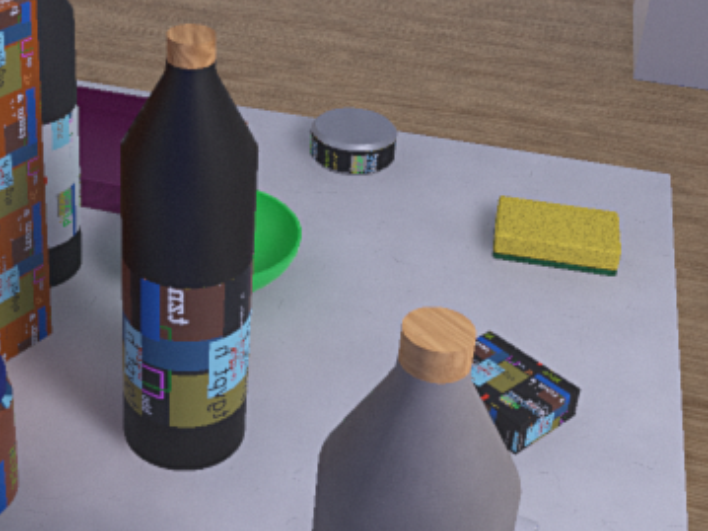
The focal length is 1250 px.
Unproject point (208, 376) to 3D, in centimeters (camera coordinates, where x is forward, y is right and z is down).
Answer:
(83.2, -9.7, 7.3)

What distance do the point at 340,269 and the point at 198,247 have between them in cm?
33.2

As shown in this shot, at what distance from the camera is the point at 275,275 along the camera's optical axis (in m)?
1.01

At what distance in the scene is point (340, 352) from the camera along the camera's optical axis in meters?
1.00

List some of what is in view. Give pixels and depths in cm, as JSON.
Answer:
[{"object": "bottle", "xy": [186, 261], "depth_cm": 77.5}, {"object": "can", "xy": [354, 141], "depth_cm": 121.1}]

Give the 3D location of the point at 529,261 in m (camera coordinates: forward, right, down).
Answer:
(1.122, 0.153, -0.004)

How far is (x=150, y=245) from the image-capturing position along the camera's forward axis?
0.77 meters

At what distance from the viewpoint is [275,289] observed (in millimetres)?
1060

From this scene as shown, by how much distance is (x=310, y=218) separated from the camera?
1.16m

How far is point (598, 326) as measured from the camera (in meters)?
1.06

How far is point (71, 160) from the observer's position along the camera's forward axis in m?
0.99

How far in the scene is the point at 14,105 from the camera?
2.770ft
